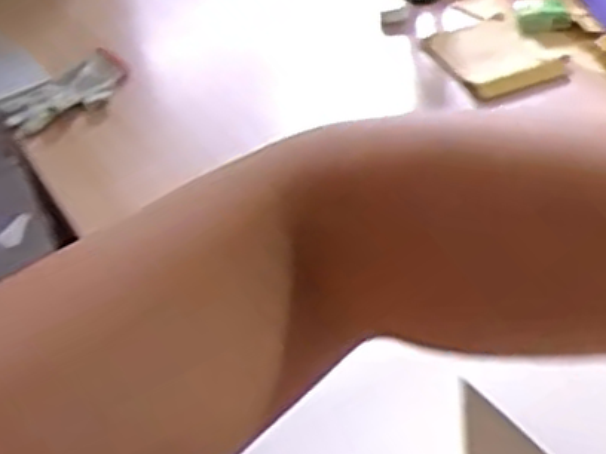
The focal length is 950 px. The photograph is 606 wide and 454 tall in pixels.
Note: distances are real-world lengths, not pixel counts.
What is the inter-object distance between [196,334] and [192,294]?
0.012 metres

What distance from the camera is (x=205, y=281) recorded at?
0.894ft

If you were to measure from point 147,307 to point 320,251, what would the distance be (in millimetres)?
52

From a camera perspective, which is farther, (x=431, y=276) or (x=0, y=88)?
(x=0, y=88)

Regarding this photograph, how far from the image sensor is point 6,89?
1.517m

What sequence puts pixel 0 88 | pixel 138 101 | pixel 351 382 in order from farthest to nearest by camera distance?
pixel 0 88 → pixel 138 101 → pixel 351 382

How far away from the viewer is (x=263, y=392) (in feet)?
0.894

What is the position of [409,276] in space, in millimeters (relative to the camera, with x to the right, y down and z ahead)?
(29, 14, 260)

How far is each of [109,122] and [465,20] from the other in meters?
0.535

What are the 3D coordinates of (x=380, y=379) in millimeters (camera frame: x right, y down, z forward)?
(63, 122, 759)

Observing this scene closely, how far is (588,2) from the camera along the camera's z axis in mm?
1344

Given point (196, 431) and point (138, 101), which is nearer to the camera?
point (196, 431)

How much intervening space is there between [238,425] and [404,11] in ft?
4.085

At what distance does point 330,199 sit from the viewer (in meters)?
0.266

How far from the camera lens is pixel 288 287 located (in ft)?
0.887

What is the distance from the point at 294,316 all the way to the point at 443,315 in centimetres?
4.2

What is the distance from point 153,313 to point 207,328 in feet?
0.052

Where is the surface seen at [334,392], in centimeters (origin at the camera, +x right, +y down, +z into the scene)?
(2.6, 13.3, 75.8)

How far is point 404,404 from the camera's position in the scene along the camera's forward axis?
770 millimetres

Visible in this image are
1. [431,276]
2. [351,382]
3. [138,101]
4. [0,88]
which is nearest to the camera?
[431,276]

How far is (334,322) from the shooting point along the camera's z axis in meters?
0.270

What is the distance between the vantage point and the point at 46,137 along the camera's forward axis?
131.0 cm

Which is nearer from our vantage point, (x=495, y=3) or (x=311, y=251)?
(x=311, y=251)
